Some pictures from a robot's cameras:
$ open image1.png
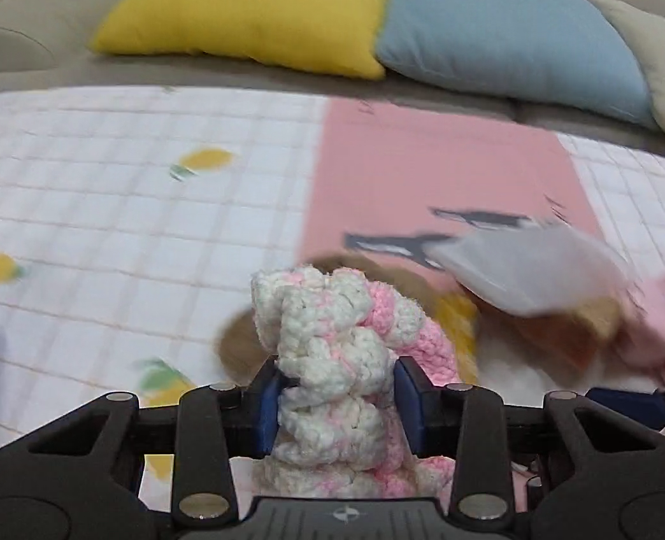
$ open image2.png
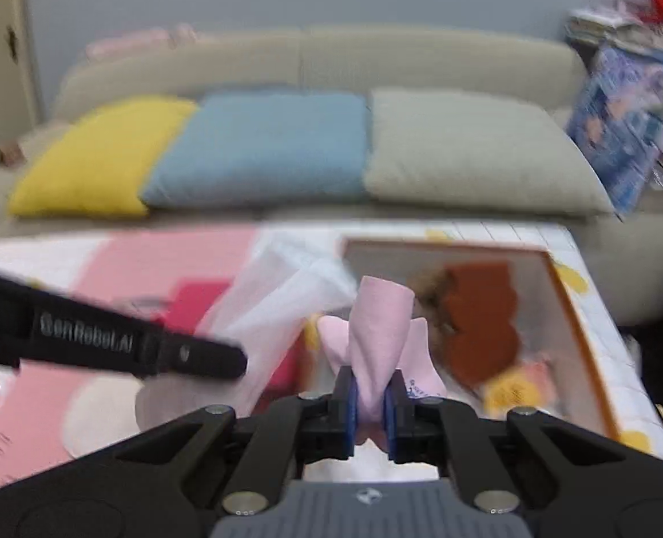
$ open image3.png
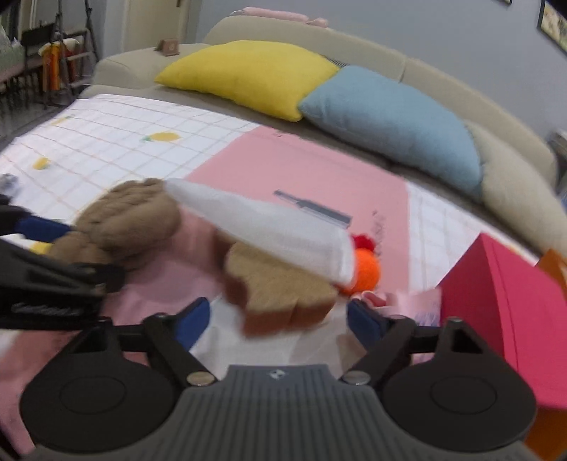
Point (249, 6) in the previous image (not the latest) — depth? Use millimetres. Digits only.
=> 1301
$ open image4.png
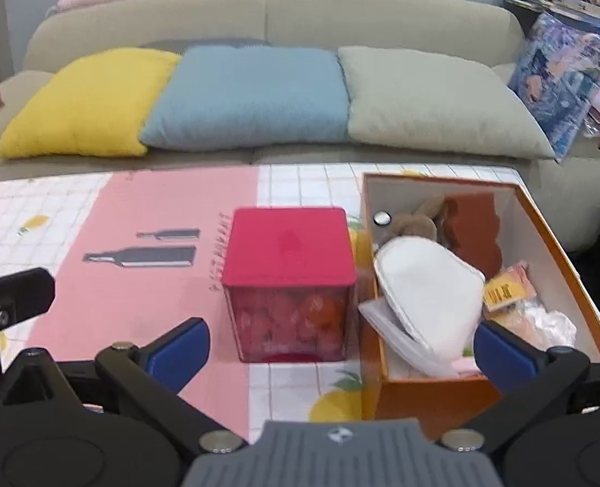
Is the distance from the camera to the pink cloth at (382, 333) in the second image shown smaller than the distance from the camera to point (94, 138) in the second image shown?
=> Yes
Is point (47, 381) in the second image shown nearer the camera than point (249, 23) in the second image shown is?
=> Yes
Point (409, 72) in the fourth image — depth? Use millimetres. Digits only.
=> 845
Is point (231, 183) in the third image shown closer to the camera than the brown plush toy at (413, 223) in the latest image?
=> Yes
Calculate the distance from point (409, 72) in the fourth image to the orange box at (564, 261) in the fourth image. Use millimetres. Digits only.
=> 626
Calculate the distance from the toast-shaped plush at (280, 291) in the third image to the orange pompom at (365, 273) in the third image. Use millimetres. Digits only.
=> 82
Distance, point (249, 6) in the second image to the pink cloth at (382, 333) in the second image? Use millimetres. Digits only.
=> 1541
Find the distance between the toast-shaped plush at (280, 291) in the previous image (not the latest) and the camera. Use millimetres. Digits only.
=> 165
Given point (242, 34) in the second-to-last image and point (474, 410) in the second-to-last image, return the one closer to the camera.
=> point (474, 410) in the second-to-last image
